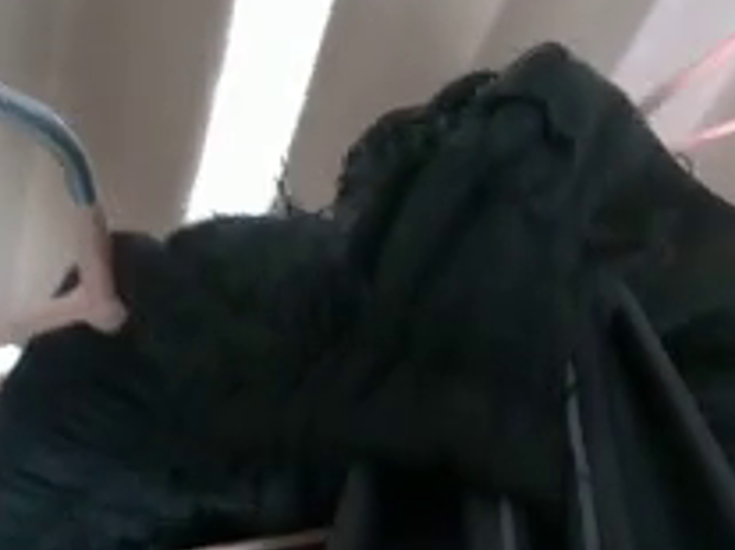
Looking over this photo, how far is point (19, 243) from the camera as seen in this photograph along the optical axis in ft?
3.747

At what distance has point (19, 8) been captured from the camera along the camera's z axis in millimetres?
888

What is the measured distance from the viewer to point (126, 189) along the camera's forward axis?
1.030 meters

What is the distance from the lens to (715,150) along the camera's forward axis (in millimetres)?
864

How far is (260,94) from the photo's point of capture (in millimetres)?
938

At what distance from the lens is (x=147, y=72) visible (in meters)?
0.915

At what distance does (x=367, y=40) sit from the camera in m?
0.879

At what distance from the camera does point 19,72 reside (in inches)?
37.19

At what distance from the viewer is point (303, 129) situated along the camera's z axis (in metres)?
0.970
